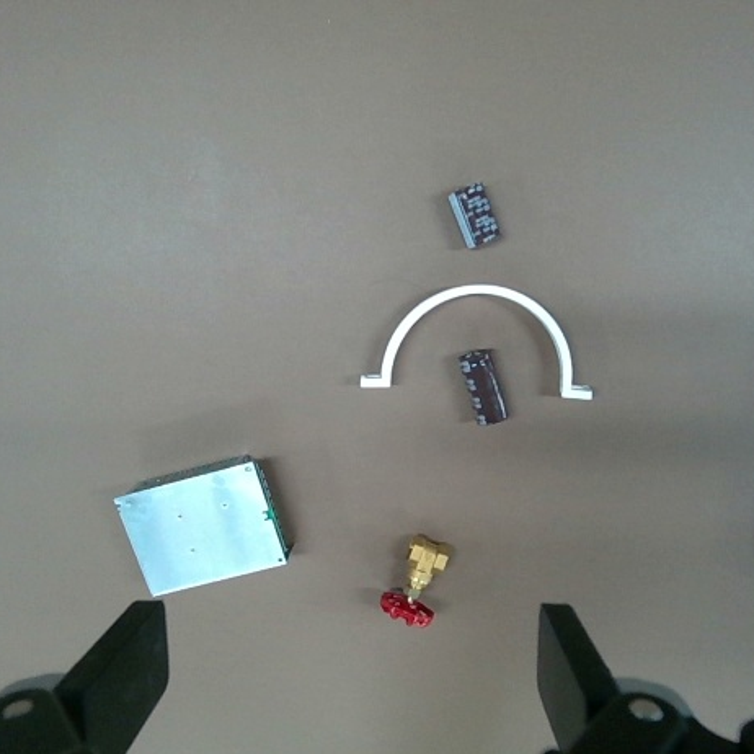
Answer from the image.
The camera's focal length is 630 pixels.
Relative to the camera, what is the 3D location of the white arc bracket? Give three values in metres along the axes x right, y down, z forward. (-0.018, -0.014, 0.539)
